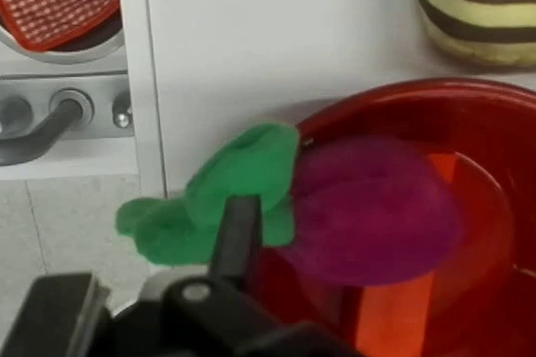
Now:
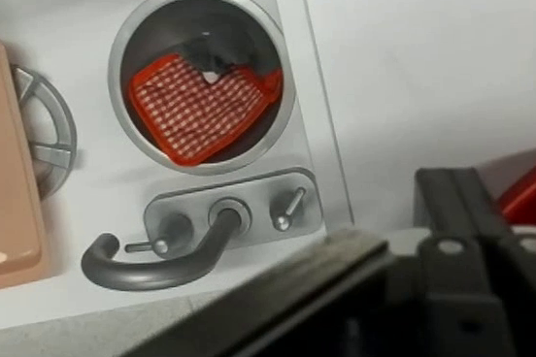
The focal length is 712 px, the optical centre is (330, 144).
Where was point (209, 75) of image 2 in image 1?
out of view
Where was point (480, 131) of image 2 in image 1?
[281, 50]
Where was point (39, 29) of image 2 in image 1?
out of view
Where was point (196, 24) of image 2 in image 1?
out of view
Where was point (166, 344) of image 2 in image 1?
on the gripper
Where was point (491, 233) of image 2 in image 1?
on the gripper
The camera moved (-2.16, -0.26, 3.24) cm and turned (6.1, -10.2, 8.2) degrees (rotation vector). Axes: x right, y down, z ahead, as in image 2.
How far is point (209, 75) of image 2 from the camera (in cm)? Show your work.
In image 1: out of view, so can't triangulate
Estimated depth ≈ 62.4 cm
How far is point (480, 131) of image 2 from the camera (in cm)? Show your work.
In image 1: (281, 50)
Lens distortion: small
With the camera's turn undone = (281, 50) rotated by (-6.1, 10.2, -8.2) degrees = (400, 125)
Parallax in x = 400 - 480 = -80 px
Pixels from centre = 400 - 330 = 70 px
Depth = (focal length * move right - pixels from centre * move ahead) / parallax = (712 * (-2.16) - 70 * 3.24) / (-80) = (-1537.92 - 226.8) / (-80) = -1764.72 / (-80) = 22.1 cm
